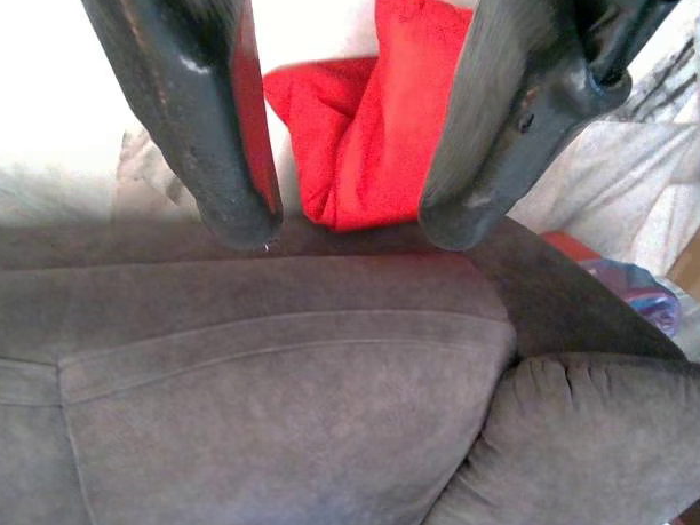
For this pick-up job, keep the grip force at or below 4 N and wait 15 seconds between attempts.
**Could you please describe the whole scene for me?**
A grey-brown sofa with stitched seams fills the lower part of the view, and a bright red cloth lies beyond its edge. Two dark gripper fingers reach in from the top. At the right there is a shiny bluish-purple item near a pale, patterned surface.

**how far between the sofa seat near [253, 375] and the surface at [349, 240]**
28.4 cm.

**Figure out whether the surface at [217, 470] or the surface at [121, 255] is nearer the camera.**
The surface at [217, 470].

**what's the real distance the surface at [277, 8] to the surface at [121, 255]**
40.3 cm.

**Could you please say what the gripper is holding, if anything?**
Nothing, it seems.

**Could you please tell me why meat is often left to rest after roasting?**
Resting helps the meat keep more of its juices when it is sliced.

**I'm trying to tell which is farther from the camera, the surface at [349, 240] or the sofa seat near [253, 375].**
The surface at [349, 240].

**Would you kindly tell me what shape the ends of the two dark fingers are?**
The ends of the fingers are rounded.

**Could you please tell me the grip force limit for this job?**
The grip force limit is 4 N.

